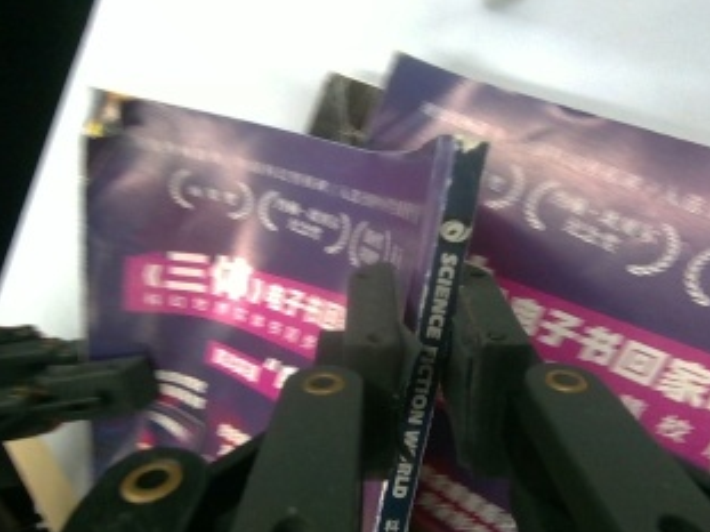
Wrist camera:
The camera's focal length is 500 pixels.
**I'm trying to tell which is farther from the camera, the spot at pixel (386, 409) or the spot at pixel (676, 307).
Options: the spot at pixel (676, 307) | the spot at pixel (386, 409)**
the spot at pixel (676, 307)

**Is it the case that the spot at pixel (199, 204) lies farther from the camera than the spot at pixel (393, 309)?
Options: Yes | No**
Yes

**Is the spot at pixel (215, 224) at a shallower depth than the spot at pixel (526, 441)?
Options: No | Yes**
No

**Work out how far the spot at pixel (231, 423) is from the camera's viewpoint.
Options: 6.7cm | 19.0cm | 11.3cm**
19.0cm

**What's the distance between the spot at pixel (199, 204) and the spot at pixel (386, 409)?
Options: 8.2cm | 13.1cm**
13.1cm

